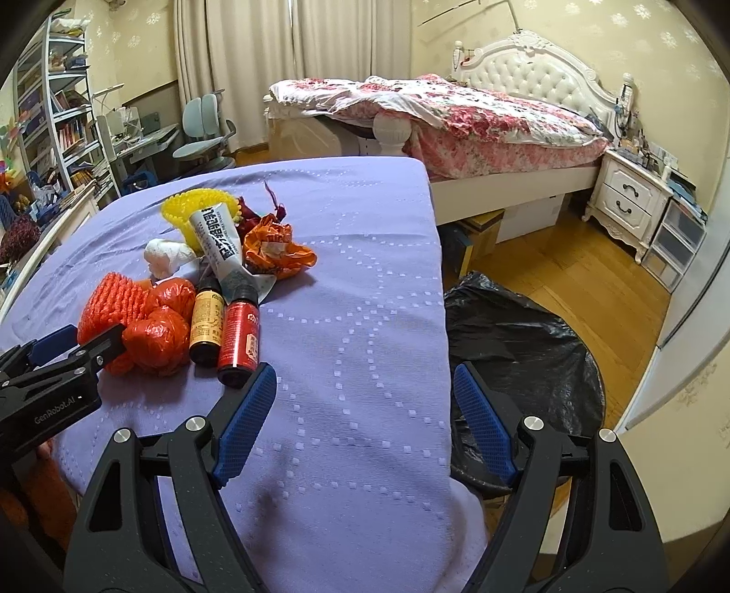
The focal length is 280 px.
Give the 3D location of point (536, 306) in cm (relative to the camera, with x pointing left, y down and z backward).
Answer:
(-24.6, 1.7, -35.3)

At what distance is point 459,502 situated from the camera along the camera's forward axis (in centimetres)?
10.4

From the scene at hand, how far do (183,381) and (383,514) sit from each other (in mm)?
144

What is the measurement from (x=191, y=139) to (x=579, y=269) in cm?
307.9

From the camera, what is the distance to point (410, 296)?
193mm

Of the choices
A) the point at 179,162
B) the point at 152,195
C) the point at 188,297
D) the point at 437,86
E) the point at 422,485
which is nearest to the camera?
the point at 422,485

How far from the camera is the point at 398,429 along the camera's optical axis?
12.8 cm

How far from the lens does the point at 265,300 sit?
0.20 metres

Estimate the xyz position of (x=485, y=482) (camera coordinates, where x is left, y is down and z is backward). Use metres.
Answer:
(-0.109, 0.172, -0.199)

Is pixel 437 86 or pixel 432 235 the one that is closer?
pixel 432 235

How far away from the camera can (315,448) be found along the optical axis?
0.12 m

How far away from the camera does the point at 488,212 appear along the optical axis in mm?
990

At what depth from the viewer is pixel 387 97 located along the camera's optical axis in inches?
20.12

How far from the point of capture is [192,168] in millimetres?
2127

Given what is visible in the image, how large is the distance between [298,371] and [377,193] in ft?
0.75

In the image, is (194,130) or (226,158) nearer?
(194,130)

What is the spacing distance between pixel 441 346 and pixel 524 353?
0.27m

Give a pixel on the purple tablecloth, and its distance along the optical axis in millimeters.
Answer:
[365, 283], 205 millimeters
